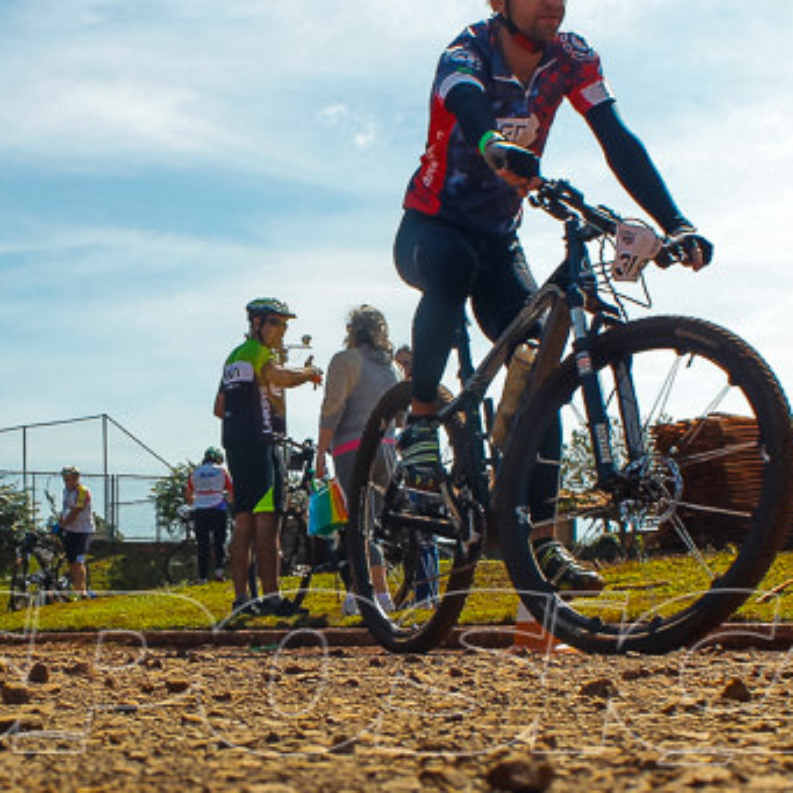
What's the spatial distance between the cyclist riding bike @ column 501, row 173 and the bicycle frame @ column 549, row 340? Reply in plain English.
The bicycle frame @ column 549, row 340 lies at a distance from the cyclist riding bike @ column 501, row 173 of about 0.40 m.

